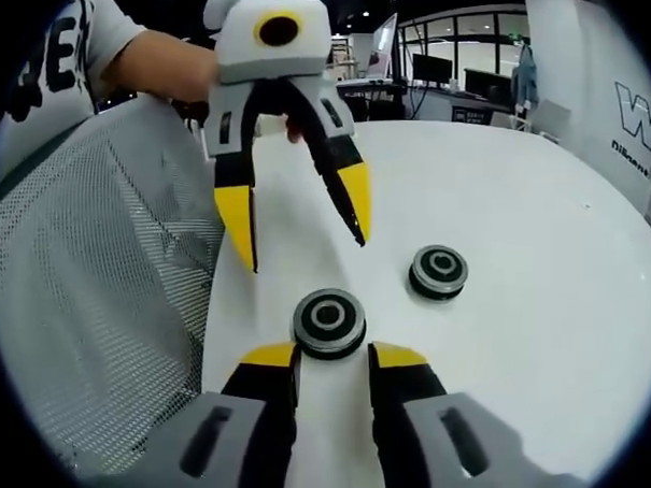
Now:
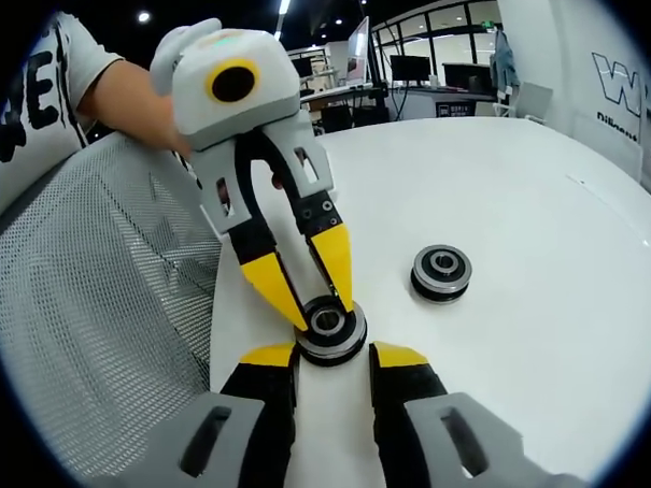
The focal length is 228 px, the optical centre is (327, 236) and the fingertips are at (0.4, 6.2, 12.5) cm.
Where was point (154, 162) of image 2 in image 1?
[166, 131]
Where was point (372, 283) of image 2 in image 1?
[372, 276]
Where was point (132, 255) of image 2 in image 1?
[134, 223]
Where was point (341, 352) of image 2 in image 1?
[339, 347]
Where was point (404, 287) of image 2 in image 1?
[401, 283]
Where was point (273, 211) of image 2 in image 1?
[276, 185]
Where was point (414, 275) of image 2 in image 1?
[413, 273]
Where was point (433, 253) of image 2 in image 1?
[432, 252]
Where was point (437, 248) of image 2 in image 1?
[436, 249]
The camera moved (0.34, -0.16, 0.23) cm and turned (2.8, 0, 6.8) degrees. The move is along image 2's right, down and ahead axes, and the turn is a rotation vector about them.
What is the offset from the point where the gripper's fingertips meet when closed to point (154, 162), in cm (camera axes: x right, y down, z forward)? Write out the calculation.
Match in image 1: (166, 131)
Lens distortion: too large to triangulate
Estimated depth ≈ 20.2 cm
Right of the camera ≈ -20.6 cm
Down from the camera ≈ -8.8 cm
Offset = (right, down, depth) − fingertips = (-20.6, -8.8, 20.2) − (0.4, 6.2, 12.5) = (-21.0, -15.0, 7.7) cm
Between the fingers? no
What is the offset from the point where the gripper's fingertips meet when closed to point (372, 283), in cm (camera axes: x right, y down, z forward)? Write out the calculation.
Match in image 1: (372, 276)
Lens distortion: small
Corrected for the turn = (372, 276) rotated by (-2.8, 0, -6.8) degrees = (378, 282)
Shift in x = 378 − 372 = 6 px, too small to triangulate
Estimated depth ≈ 16.1 cm
Right of the camera = (x − centre x) × depth / focal length = (372 − 327) × 16.1 / 228 = 3.2 cm
Down from the camera = (y − centre y) × depth / focal length = (283 − 236) × 16.1 / 228 = 3.3 cm
Offset = (right, down, depth) − fingertips = (3.2, 3.3, 16.1) − (0.4, 6.2, 12.5) = (2.8, -2.9, 3.6) cm
Between the fingers? no
